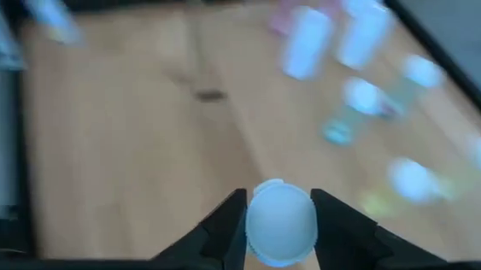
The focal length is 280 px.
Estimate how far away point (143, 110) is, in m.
0.421
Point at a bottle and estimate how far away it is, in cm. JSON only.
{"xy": [362, 97], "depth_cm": 21.0}
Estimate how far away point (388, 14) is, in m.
0.262
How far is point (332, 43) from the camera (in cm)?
32.4
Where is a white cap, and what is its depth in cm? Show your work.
Pixel: (281, 214)
Edges: (281, 179), (281, 267)
Apparent size = 267 − 179 = 88 px
Physical size ≈ 2.9 cm
Depth = focal length × physical size ÷ apparent size = 280 × 2.9 ÷ 88 = 9.2 cm
